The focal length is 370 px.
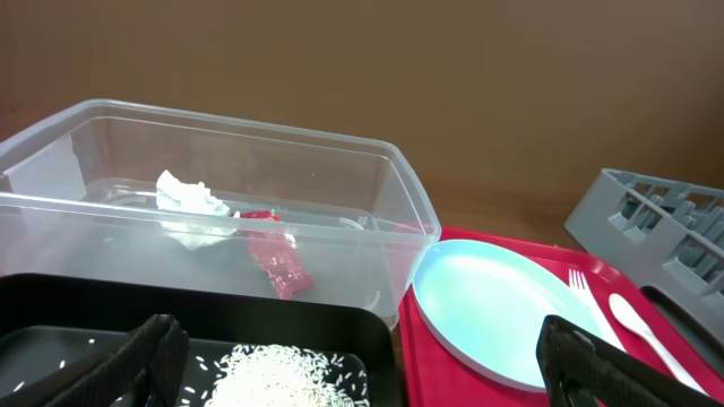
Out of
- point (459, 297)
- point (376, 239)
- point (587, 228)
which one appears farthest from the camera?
point (587, 228)

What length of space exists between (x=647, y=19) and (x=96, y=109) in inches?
28.58

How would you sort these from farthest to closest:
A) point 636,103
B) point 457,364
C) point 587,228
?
point 636,103
point 587,228
point 457,364

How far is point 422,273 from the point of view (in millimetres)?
380

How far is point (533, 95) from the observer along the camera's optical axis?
587 mm

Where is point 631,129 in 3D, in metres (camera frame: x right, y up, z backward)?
(0.466, 0.130, -0.632)

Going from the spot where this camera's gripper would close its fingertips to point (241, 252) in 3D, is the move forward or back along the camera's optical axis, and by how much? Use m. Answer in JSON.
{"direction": "forward", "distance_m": 0.155}

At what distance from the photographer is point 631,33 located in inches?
21.58

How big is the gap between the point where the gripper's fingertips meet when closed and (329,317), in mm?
184

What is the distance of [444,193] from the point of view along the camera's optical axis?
1.899 ft

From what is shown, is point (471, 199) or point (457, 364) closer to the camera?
point (457, 364)

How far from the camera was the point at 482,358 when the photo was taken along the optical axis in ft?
1.00

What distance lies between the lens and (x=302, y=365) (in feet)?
0.88

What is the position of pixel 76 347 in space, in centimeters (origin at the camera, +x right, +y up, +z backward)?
(-19.3, -9.6, -24.4)

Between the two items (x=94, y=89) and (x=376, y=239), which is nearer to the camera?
(x=376, y=239)

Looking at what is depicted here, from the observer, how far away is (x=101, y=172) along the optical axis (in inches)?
14.40

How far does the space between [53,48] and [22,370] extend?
1.547 ft

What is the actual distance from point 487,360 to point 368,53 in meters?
0.43

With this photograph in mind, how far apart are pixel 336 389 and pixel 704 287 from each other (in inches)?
15.40

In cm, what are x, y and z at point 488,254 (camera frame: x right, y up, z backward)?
(14.6, -5.9, -42.9)

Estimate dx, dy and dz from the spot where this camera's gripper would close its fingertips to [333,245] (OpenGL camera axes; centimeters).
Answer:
(-2.0, 0.5, -16.2)

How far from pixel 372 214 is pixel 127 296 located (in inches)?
10.49

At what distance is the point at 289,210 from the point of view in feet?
1.43

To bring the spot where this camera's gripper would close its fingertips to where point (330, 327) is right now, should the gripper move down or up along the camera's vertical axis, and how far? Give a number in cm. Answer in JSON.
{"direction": "down", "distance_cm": 5.8}

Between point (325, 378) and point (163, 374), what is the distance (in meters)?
0.20

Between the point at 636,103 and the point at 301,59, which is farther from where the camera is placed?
the point at 636,103

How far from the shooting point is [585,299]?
40.5 centimetres
